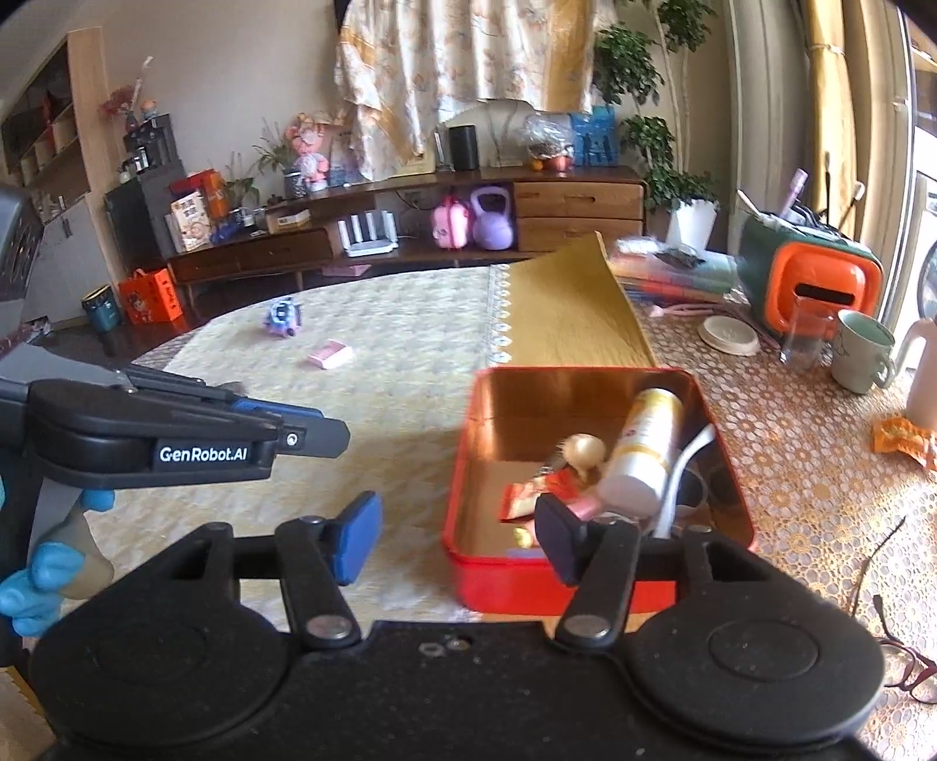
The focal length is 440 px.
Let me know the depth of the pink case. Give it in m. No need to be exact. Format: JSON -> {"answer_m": 1.7}
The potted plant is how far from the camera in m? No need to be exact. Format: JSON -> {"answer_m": 1.4}
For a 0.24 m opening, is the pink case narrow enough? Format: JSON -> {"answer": true}
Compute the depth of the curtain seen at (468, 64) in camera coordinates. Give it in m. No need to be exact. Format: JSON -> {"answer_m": 1.4}
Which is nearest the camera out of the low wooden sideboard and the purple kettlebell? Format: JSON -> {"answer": "purple kettlebell"}
